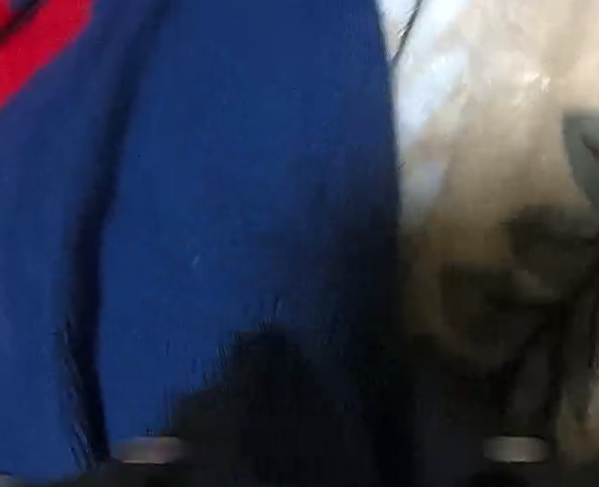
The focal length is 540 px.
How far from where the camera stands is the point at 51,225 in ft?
0.70

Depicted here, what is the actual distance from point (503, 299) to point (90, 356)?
145 mm

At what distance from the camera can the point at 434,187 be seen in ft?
0.41

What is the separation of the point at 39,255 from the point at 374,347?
159 millimetres

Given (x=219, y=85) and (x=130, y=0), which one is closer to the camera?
(x=219, y=85)

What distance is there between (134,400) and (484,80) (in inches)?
5.60

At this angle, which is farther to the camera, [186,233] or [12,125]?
[12,125]

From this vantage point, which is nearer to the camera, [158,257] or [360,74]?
[360,74]

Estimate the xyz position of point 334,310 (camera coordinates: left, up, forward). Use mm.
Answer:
(-8, -16, 128)

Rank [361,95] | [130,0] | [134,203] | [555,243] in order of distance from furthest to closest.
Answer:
[130,0] → [134,203] → [361,95] → [555,243]

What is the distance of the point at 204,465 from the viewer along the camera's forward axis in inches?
3.11

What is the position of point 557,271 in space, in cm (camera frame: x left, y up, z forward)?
(-5.6, -0.7, 10.8)

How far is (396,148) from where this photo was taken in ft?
0.43

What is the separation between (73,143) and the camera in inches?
8.45

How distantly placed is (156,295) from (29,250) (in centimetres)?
9.3

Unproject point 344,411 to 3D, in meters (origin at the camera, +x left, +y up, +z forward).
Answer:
(-0.010, -0.039, 0.120)

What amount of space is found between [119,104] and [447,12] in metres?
0.14

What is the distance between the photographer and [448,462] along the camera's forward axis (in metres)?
0.07

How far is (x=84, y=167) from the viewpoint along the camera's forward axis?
208mm

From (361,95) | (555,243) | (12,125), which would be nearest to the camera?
(555,243)

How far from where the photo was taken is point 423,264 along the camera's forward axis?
0.410 ft

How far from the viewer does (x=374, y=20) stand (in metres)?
0.14
